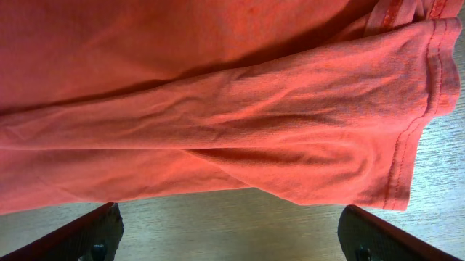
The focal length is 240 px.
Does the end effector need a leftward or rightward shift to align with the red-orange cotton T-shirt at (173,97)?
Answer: left
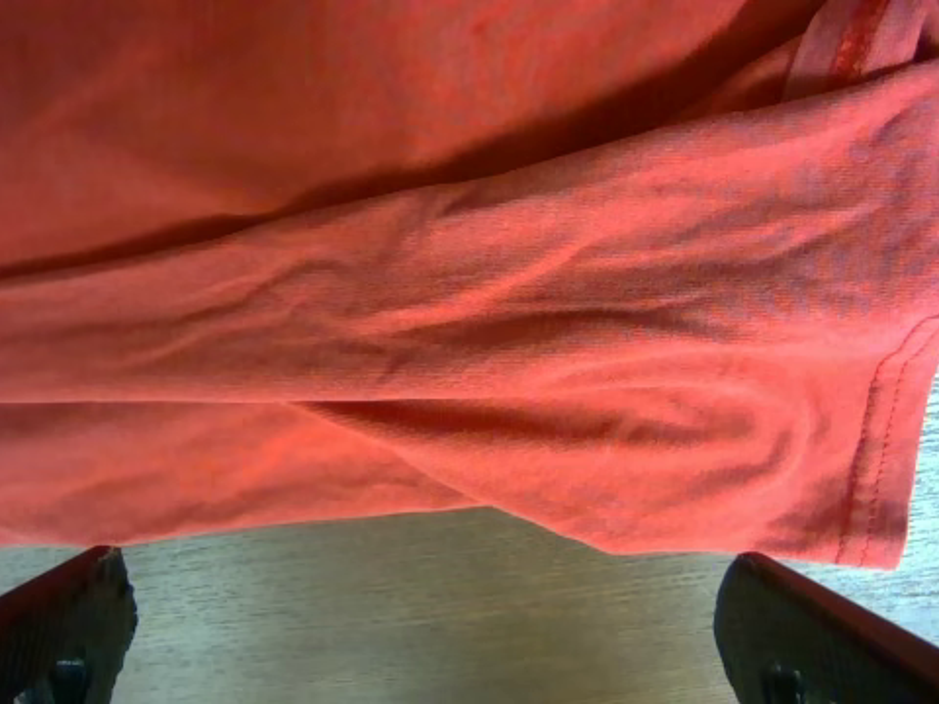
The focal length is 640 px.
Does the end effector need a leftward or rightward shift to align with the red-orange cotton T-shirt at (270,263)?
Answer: left
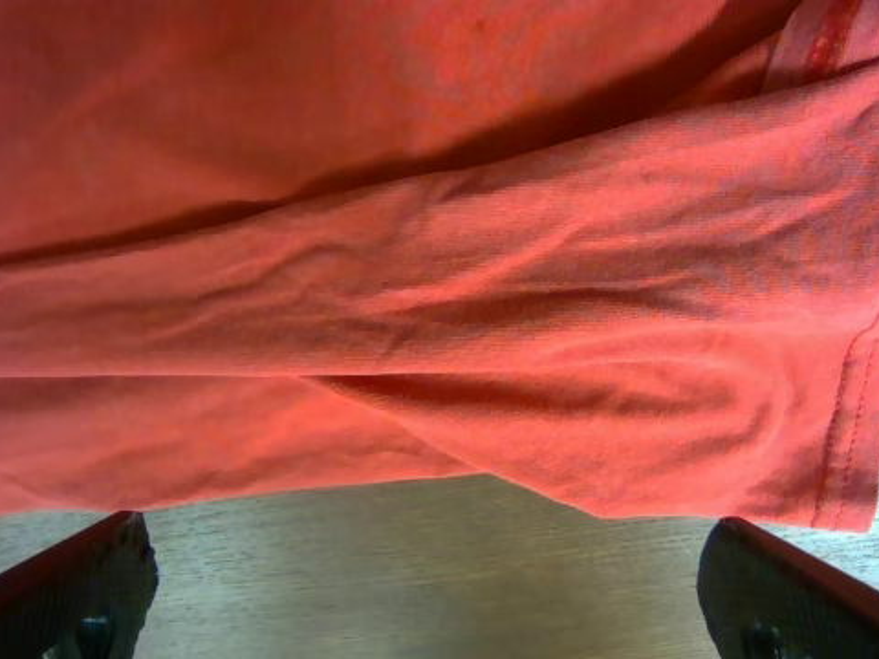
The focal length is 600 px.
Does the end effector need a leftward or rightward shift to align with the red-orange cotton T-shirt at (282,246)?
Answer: left
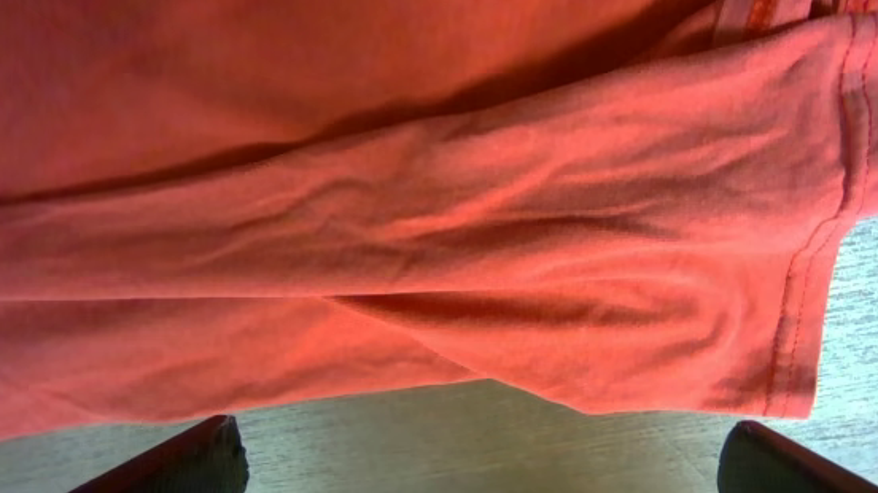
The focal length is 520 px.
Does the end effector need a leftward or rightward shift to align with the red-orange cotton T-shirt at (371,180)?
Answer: left
